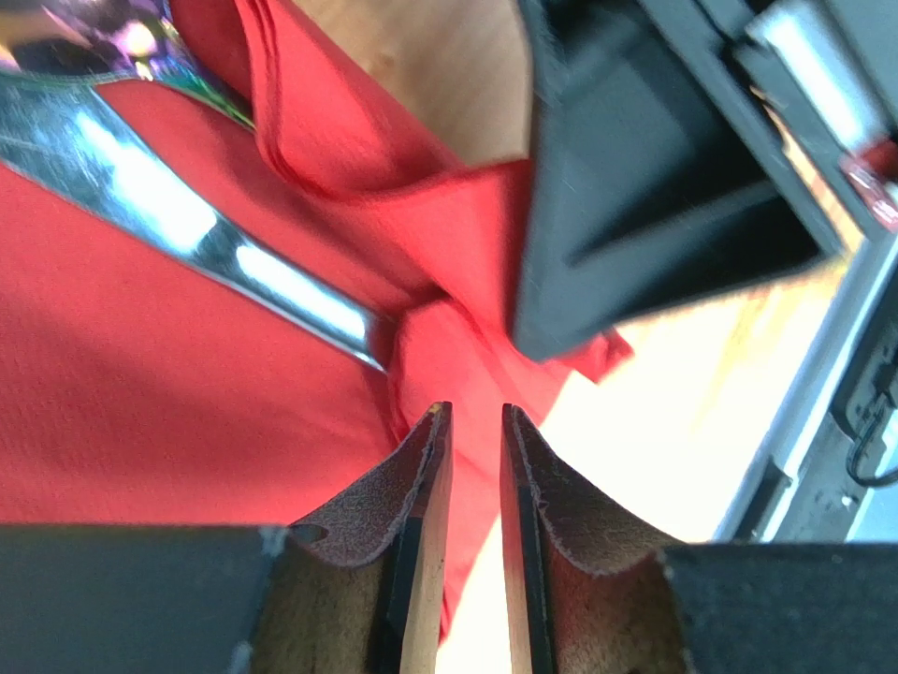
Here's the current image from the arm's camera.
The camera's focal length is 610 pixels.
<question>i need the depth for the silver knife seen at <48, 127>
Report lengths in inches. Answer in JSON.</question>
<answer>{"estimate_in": 4.3}</answer>
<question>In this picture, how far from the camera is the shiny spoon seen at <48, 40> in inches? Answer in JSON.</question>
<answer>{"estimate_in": 4.2}</answer>
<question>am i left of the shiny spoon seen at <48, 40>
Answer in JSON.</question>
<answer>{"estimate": false}</answer>
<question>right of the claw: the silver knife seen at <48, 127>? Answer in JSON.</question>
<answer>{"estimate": false}</answer>
